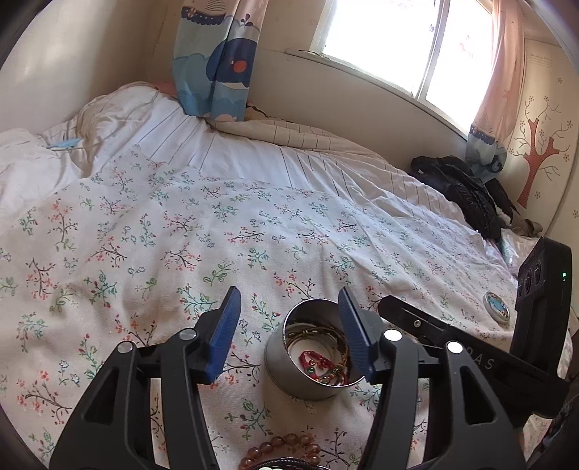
the spot at pixel (115, 248)-the spot at pixel (384, 333) closer to camera - the spot at pixel (384, 333)
the spot at pixel (384, 333) ↔ the spot at pixel (115, 248) distance - 0.287 meters
nearest pick (the spot at pixel (421, 287), the spot at pixel (448, 264)) - the spot at pixel (421, 287)
real distance the spot at pixel (126, 98) to the spot at pixel (421, 287) - 0.903 meters
